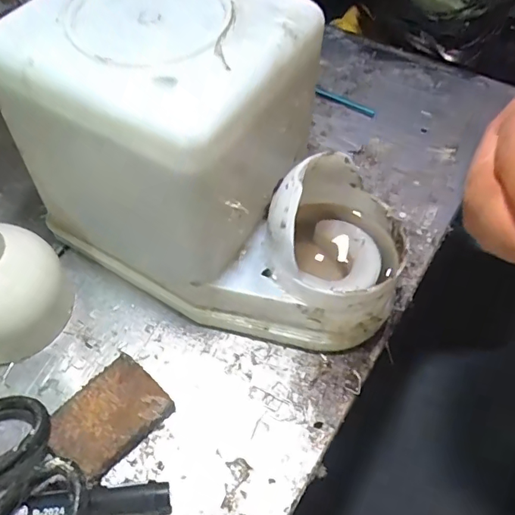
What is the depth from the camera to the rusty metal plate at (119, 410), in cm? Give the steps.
Edges: (57, 456), (148, 374)
Physical size across the line of sight ≈ 7.6 cm
Size in the image = √((148 - 57)² + (456 - 374)²) = 122 px
Focal length ≈ 480 px
Distance from the camera = focal length · physical size / size in the image = 480 · 7.6 / 122 = 29.9 cm
